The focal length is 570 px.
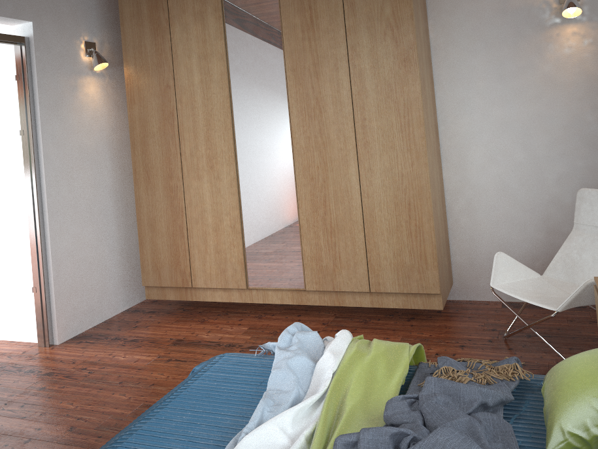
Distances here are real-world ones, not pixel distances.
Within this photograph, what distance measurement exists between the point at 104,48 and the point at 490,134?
2996 mm

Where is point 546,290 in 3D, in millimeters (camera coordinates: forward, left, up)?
(3314, -1376, -353)

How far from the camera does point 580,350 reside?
323 cm

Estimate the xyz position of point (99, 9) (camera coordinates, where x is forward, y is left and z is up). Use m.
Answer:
(4.26, 1.58, 1.67)

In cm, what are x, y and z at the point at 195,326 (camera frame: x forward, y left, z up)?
(415, 72, -69)

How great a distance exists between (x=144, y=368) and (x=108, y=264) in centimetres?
122

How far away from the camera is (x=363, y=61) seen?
11.5 ft

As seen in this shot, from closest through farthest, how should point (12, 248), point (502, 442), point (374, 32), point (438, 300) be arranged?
point (502, 442) < point (374, 32) < point (438, 300) < point (12, 248)

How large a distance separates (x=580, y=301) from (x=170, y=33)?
3067 millimetres

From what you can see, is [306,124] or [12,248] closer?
[306,124]

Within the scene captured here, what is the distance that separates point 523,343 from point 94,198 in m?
3.05

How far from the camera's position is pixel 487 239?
4.03m

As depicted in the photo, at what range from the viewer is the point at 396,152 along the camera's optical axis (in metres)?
3.54

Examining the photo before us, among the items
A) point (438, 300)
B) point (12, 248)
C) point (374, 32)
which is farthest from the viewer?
point (12, 248)

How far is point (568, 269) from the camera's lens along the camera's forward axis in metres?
3.42

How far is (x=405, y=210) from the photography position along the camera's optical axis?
141 inches

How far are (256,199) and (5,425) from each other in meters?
1.87

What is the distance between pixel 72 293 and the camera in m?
4.15

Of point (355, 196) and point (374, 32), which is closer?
point (374, 32)

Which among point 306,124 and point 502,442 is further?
point 306,124

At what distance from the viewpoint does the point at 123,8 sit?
4067mm

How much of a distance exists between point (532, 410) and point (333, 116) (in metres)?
2.10

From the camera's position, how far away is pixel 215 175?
4.04 metres
